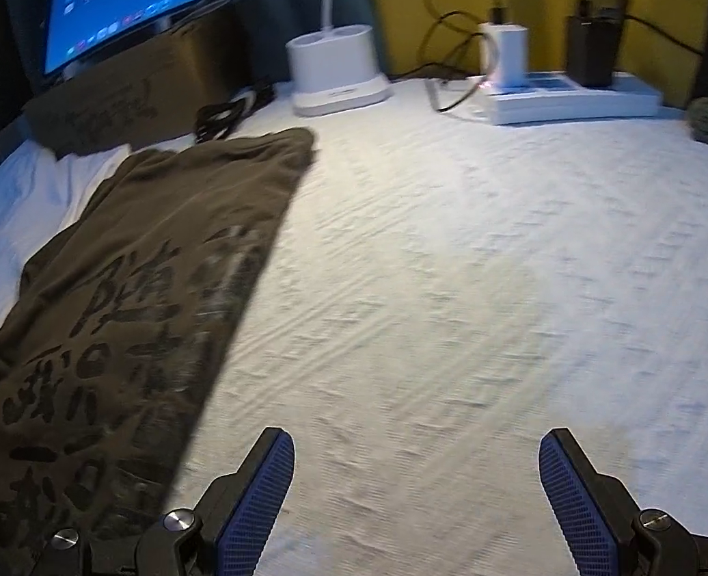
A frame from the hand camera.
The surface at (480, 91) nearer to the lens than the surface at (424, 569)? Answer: no
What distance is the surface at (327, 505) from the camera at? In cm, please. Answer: 14.4
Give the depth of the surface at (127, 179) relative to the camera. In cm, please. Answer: 31.6
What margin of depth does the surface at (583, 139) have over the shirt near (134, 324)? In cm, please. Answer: 8.2
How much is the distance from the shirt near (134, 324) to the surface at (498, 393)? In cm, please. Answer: 19.1
